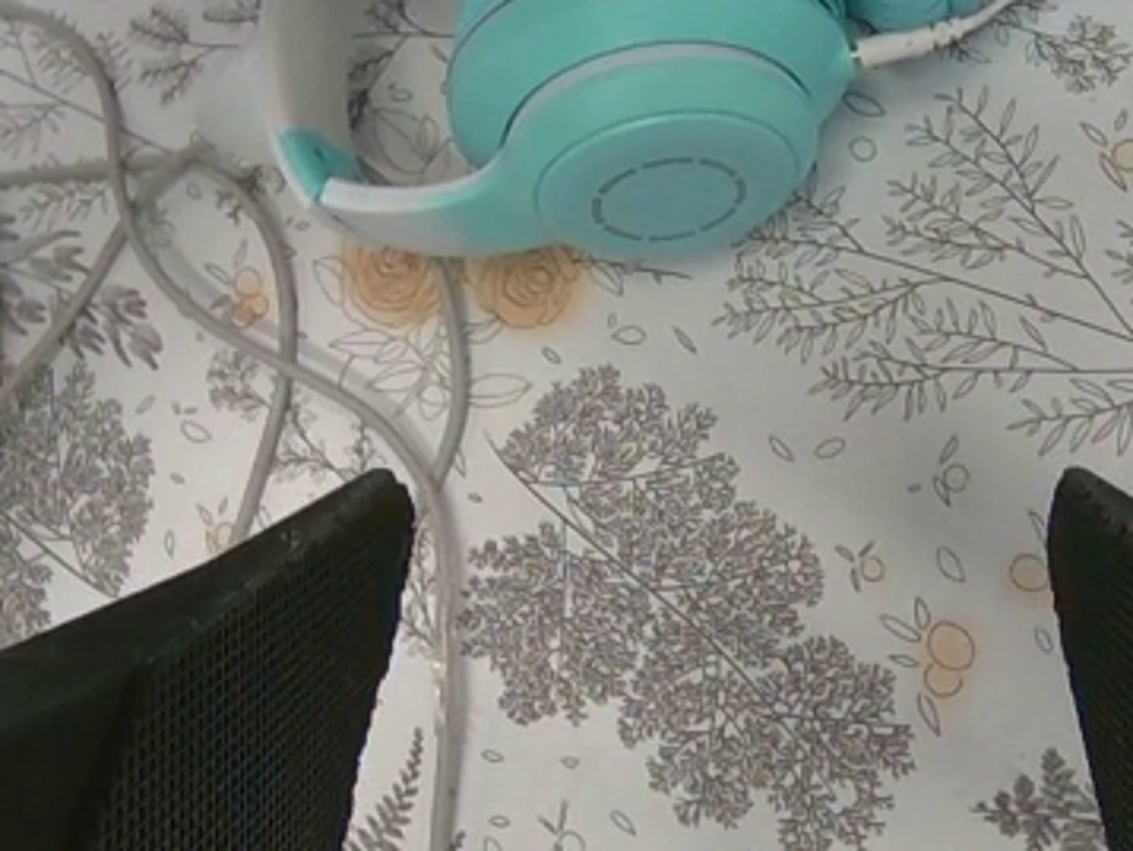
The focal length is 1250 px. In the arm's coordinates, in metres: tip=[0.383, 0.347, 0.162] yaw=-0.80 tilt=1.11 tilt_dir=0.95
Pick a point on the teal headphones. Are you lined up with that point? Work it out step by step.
Teal headphones: at (653, 49)
Spot straight below the gripper: (942, 549)
Gap right in the picture ≈ -0.040 m
Gap up in the picture ≈ 0.094 m
Picture right, in the arm's axes = (cos(yaw), sin(yaw)) = (cos(-0.80), sin(-0.80)) = (0.697, -0.717)
Picture up, in the arm's axes = (-sin(yaw), cos(yaw)) = (0.717, 0.697)
Move = gap right × picture right + gap up × picture up = -0.040 × (0.697, -0.717) + 0.094 × (0.717, 0.697) = (0.040, 0.094) m
Target = tip + move = (0.383, 0.347) + (0.040, 0.094) = (0.423, 0.441) m
Length of the move = √(0.040² + 0.094²) = 0.102 m
Lined up (within 0.02 m)? 0.102 ≥ 0.02, so no
